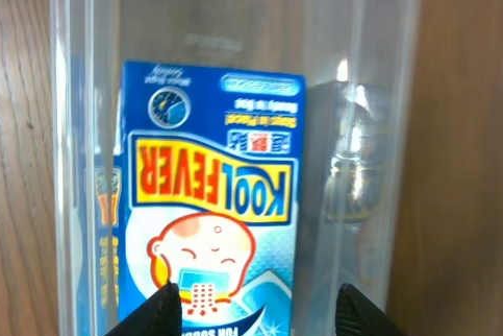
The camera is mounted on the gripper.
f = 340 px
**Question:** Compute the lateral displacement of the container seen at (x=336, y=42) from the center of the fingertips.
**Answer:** 5.4 centimeters to the right.

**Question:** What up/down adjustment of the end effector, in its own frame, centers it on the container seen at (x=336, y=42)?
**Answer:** 6.5 centimeters up.

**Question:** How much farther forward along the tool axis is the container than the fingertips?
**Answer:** 18.6 centimeters.

